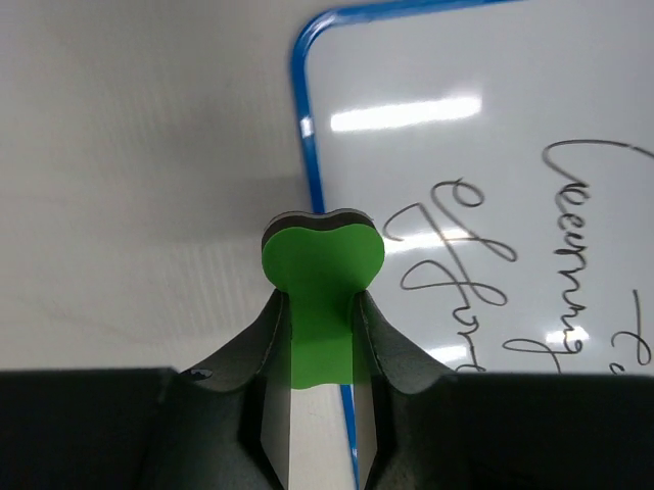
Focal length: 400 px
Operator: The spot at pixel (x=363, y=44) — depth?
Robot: About 6.2 in.
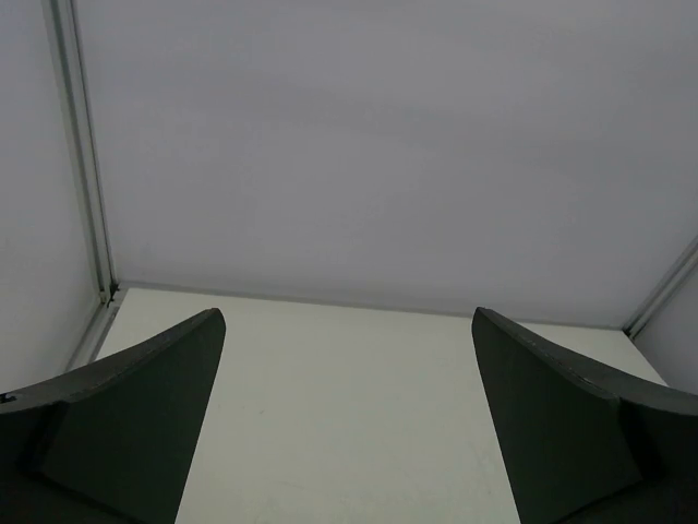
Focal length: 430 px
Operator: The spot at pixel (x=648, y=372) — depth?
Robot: About 36.4 in.
